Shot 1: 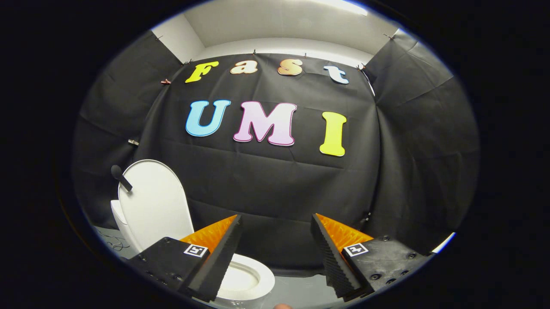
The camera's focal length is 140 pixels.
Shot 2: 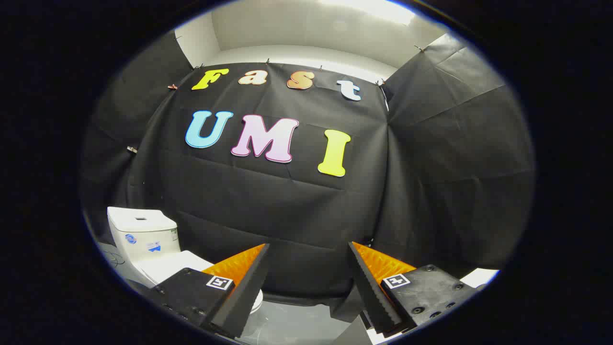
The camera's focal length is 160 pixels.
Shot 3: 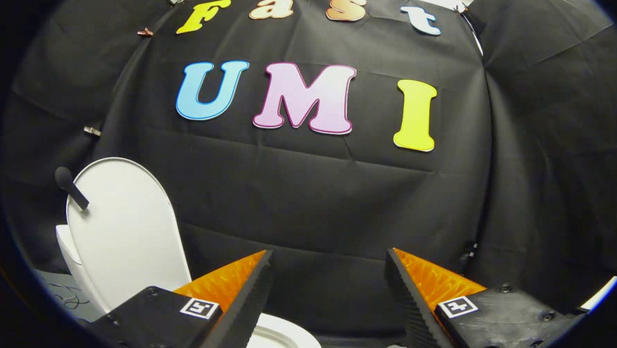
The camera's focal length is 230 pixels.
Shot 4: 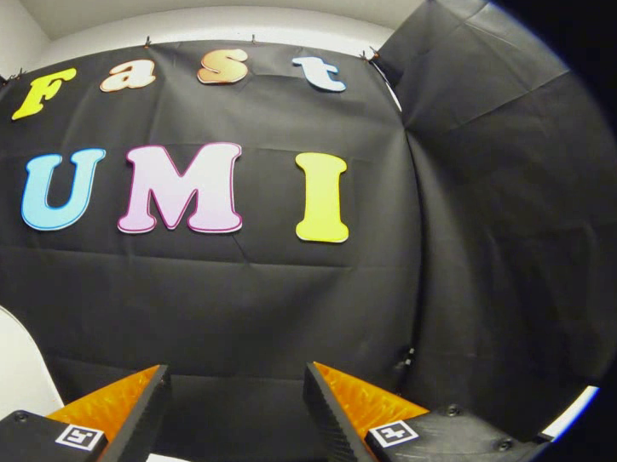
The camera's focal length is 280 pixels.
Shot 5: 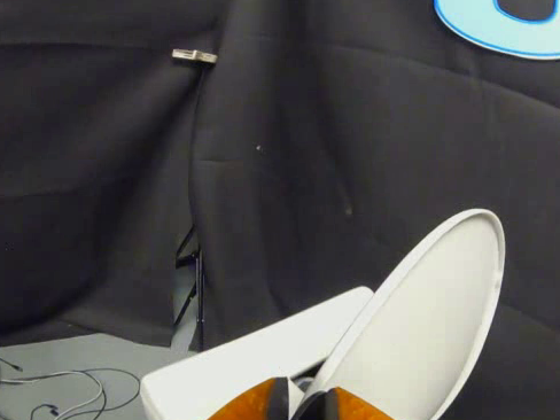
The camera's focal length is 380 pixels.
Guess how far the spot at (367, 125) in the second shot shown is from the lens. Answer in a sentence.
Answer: I'd estimate 46.0 in.
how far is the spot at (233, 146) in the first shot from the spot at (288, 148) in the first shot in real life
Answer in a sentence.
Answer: The distance is about 12.9 in.
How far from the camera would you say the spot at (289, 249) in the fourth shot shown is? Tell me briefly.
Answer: Estimated at 33.9 in.
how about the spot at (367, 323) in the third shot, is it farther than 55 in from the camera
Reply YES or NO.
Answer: NO
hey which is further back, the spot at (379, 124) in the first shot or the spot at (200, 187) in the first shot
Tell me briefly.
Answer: The spot at (379, 124) in the first shot, by depth.
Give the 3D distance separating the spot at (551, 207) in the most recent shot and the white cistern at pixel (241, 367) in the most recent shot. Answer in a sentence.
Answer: It comes to 21.0 in.
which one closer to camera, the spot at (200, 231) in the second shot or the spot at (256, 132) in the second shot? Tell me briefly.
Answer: Looks like the spot at (200, 231) in the second shot.
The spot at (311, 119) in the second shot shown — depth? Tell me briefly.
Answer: Maybe 41.2 in.
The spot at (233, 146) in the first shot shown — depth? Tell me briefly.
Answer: Around 31.3 in.
